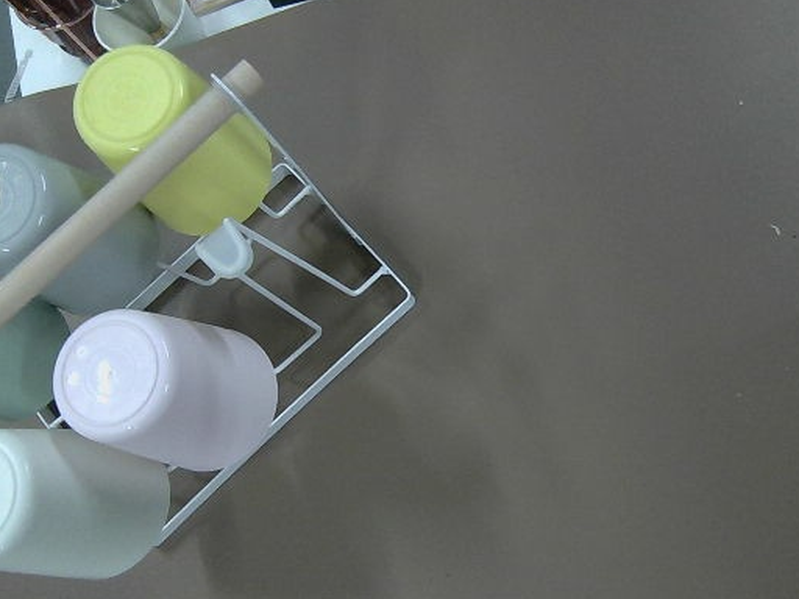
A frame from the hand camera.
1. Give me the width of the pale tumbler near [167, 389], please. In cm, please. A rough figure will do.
6
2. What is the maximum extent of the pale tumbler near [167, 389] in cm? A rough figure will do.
10
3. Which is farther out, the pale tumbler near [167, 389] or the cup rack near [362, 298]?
cup rack
